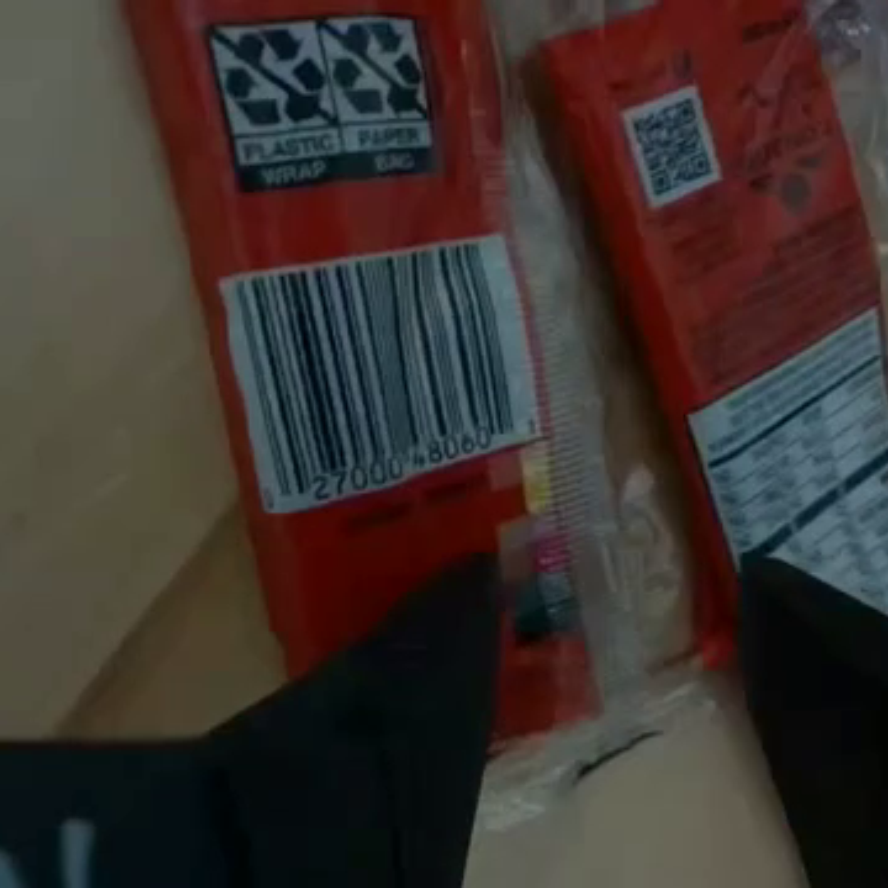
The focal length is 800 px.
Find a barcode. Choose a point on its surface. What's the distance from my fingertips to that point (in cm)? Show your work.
Where the fingertips would meet: pixel (624, 591), depth ~ 11.0 cm
Barcode: pixel (383, 368), depth ~ 9.4 cm
Ahead = object depth - fingertip depth = 9.4 - 11.0 = -1.6 cm
Right of the fingertips ~ -3.0 cm
Down from the fingertips ~ -2.9 cm
Straight-line distance = sqrt(ahead**2 + right**2 + down**2) = sqrt((-1.6)**2 + (-3.0)**2 + (-2.9)**2) = 4.5 cm
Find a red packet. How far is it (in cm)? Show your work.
Position in the image: (324, 97)
Edge pixels: (220, 388), (537, 325)
Apparent size = sqrt((537 - 220)**2 + (388 - 325)**2) = 323 px
Physical size ~ 3.9 cm
Depth = focal length * physical size / apparent size = 800 * 3.9 / 323 = 9.7 cm
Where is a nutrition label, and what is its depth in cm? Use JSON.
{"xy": [817, 492], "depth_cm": 12.5}
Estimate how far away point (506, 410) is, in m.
0.10
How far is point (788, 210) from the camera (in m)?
0.12
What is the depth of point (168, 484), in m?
0.10
